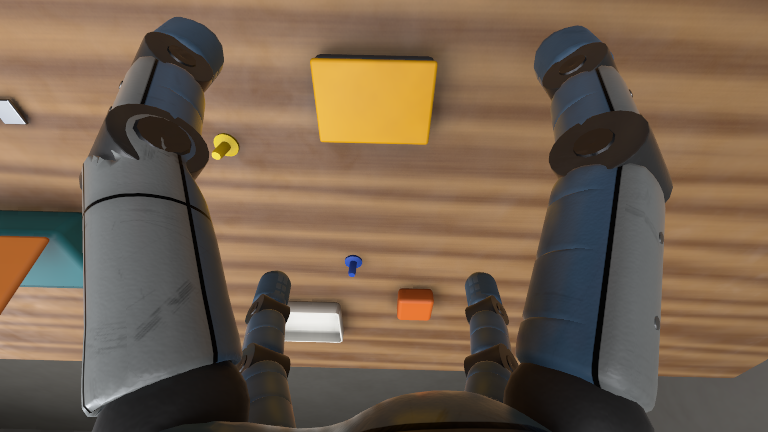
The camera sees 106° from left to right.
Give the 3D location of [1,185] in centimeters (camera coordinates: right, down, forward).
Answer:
(-43.7, -3.5, 33.6)

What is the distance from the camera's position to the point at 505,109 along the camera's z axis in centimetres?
27.2

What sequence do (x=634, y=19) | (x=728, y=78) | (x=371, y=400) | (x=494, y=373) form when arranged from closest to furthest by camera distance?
(x=494, y=373)
(x=634, y=19)
(x=728, y=78)
(x=371, y=400)

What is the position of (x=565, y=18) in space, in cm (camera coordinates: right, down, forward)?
(14.0, -15.2, 22.7)

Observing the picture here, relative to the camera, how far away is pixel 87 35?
0.787 ft

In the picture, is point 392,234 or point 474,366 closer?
point 474,366

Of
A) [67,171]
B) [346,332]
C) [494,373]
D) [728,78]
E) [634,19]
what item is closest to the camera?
[494,373]

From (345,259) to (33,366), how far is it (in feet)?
11.468

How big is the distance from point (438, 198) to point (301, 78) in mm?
186

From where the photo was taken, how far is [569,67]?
8.0 cm

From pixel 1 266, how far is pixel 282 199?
281mm

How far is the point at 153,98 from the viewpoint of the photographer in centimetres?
6.4

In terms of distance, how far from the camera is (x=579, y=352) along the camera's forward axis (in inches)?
1.64

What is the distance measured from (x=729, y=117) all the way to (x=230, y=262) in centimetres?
57.5

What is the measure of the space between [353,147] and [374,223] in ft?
0.338

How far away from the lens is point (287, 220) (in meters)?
0.362

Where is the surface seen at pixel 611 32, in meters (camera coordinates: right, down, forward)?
(0.179, -0.145, 0.232)

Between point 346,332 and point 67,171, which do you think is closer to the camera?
point 67,171

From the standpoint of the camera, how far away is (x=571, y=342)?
0.043 metres

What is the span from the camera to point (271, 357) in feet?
0.406

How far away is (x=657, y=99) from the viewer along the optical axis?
264 mm

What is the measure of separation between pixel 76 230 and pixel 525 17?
20.23 inches

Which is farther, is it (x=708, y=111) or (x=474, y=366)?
(x=708, y=111)
